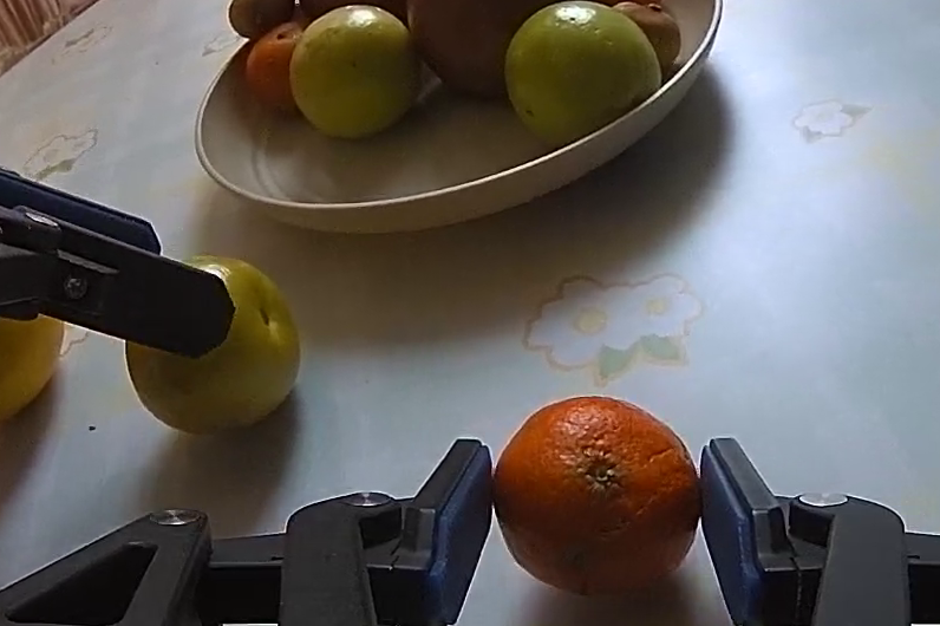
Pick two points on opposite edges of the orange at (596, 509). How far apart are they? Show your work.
Real size ≈ 3.4 cm
Edges: (596, 397), (596, 597)
Size in pixels = 597 − 397 = 200 px
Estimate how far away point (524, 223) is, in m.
0.266
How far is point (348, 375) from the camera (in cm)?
23.2
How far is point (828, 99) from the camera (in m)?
0.283
